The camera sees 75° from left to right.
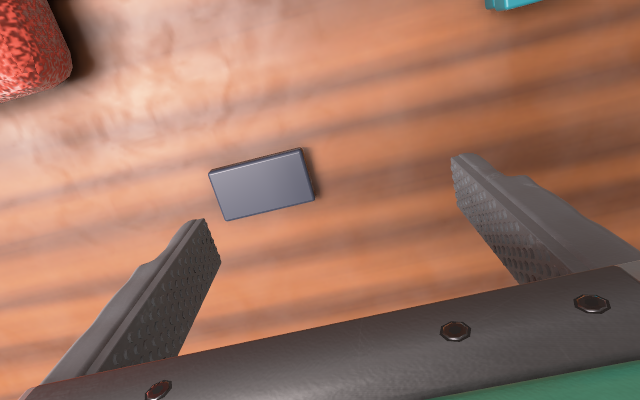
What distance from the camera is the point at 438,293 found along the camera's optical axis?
0.337 metres

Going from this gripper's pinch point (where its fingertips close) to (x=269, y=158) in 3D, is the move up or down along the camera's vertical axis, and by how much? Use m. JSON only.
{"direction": "up", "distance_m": 0.034}

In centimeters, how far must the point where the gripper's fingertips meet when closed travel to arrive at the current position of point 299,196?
11.5

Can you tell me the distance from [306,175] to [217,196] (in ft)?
0.218

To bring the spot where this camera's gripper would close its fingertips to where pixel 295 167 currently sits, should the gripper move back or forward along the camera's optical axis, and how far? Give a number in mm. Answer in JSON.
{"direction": "forward", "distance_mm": 105}

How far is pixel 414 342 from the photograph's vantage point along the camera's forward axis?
0.215 ft

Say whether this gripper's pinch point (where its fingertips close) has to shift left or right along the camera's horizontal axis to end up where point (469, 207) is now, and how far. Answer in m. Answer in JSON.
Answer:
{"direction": "right", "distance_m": 0.054}

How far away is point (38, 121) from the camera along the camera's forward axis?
293mm

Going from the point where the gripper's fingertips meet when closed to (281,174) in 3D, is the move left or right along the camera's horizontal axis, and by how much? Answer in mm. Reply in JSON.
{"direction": "left", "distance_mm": 32}

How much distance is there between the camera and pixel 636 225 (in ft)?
1.026

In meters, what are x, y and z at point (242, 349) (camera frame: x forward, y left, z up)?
(0.075, 0.014, -0.027)

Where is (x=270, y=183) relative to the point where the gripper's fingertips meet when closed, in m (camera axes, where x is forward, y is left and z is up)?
(0.110, 0.040, 0.017)

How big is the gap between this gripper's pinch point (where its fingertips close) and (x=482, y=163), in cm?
6.7

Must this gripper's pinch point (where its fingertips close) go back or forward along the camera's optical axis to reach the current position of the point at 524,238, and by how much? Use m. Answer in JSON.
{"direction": "back", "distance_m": 0.075}

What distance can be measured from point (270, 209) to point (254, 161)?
37 millimetres

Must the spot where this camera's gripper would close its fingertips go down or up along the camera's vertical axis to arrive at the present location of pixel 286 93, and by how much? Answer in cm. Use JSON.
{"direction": "up", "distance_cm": 7.8}

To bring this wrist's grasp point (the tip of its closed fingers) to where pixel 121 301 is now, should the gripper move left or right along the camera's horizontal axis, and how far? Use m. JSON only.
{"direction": "left", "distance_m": 0.066}

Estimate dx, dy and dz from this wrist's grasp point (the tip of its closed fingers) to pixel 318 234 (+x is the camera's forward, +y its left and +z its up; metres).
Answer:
(0.135, 0.006, -0.021)

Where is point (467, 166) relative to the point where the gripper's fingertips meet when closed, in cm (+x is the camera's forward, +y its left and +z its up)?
(-2.5, -5.2, 1.8)

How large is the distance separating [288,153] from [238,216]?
61mm
